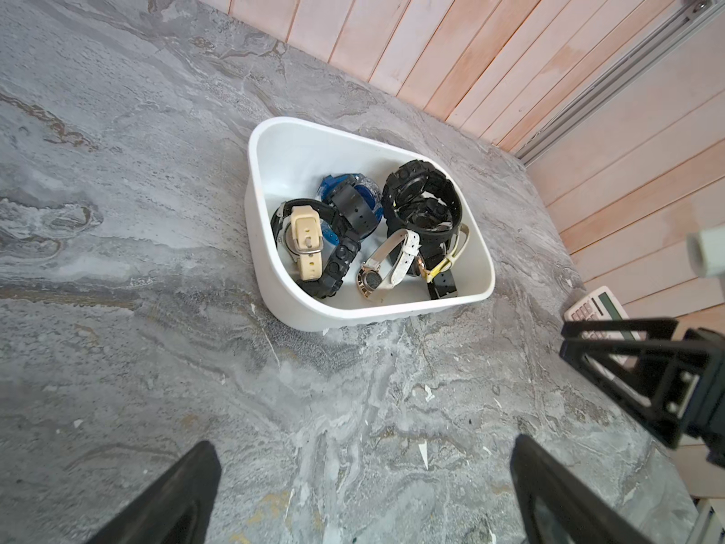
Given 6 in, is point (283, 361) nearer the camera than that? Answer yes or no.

no

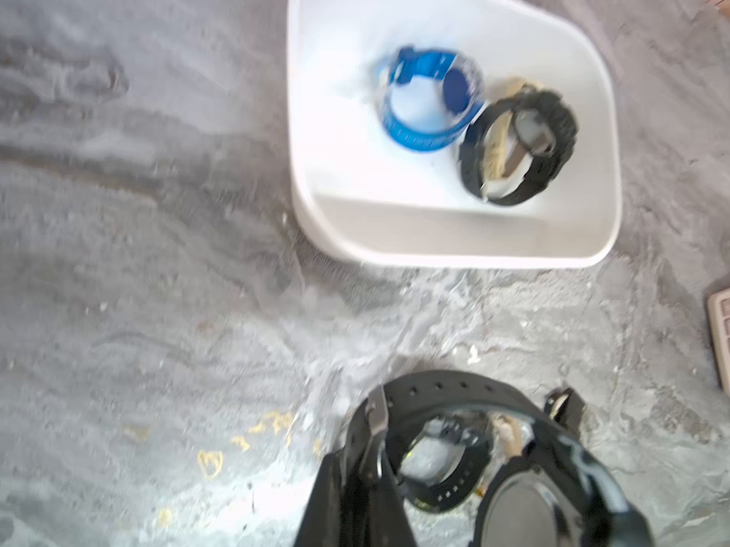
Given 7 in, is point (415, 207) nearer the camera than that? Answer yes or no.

no

